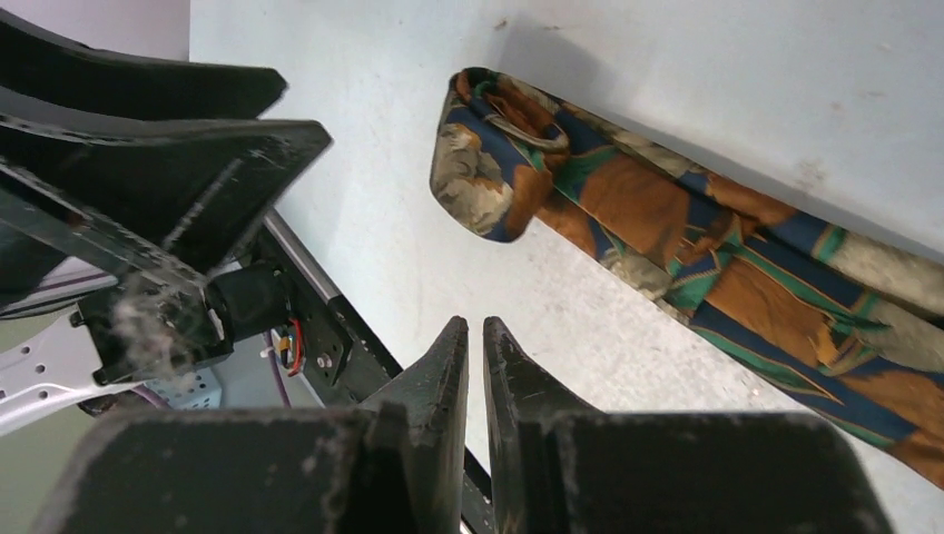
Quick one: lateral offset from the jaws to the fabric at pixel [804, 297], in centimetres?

right: 11.5 cm

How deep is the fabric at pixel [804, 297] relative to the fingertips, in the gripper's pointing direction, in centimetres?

1.6 cm

